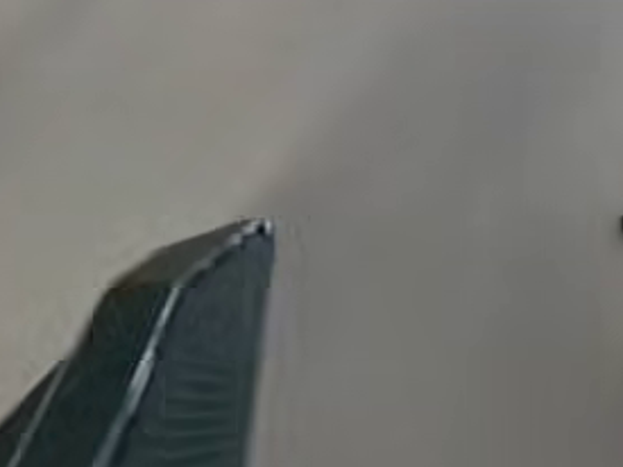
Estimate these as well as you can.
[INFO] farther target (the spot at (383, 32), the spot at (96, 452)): the spot at (383, 32)
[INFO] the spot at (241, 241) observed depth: 3.7 inches
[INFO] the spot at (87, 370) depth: 2.8 inches
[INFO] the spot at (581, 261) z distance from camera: 5.1 inches
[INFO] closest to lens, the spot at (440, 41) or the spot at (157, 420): the spot at (157, 420)
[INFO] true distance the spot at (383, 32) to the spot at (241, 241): 2.5 inches
